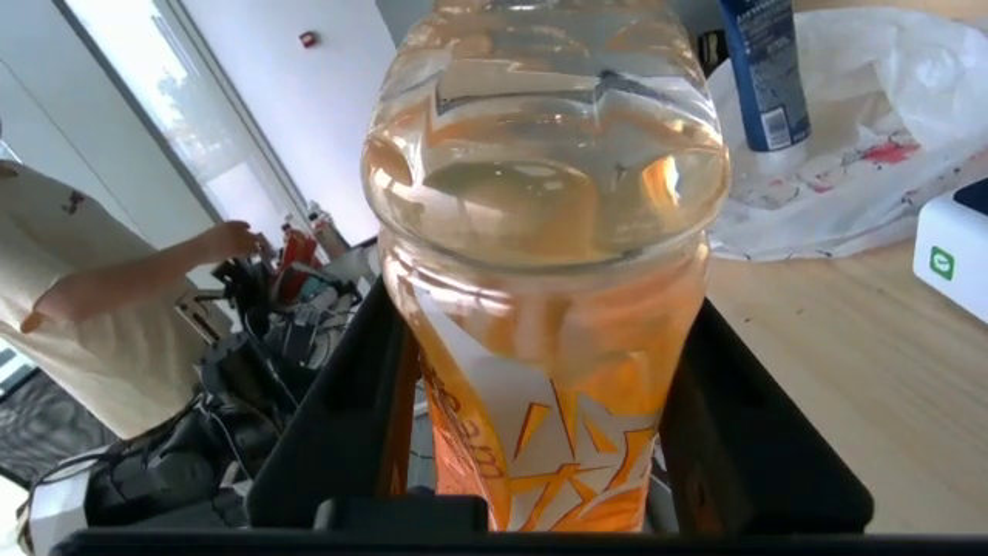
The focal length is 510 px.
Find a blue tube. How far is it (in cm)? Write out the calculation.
Location: (760, 28)
Endpoints: (735, 77), (797, 67)
Size in the image = sqrt((797 - 735)^2 + (77 - 67)^2) = 63 px
Physical size ≈ 6.0 cm
Distance = focal length * physical size / size in the image = 510 * 6.0 / 63 = 48.6 cm
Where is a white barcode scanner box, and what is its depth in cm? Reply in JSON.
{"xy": [951, 232], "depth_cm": 28.4}
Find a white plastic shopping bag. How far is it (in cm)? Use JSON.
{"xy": [893, 62], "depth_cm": 46.7}
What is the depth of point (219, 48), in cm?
341.3
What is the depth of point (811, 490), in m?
0.068
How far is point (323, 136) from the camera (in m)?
3.754
